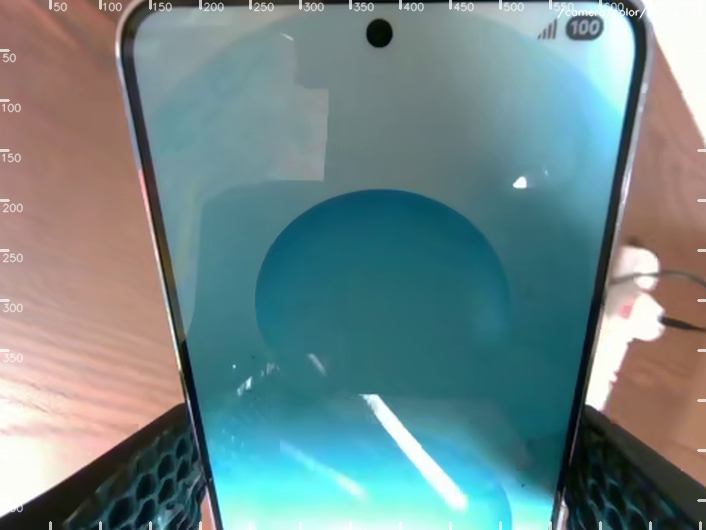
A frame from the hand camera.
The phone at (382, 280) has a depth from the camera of 2.9 in.
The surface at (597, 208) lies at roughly 2.6 in from the camera.
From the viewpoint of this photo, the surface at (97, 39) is 9.2 in away.
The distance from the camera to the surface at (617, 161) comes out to 2.5 in.
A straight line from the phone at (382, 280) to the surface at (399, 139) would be 0.8 in long.
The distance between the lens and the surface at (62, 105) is 9.1 in.
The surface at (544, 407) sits 3.1 in from the camera.
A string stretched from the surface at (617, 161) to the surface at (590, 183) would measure 0.2 in.
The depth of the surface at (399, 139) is 2.6 in.
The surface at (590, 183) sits 2.6 in from the camera.
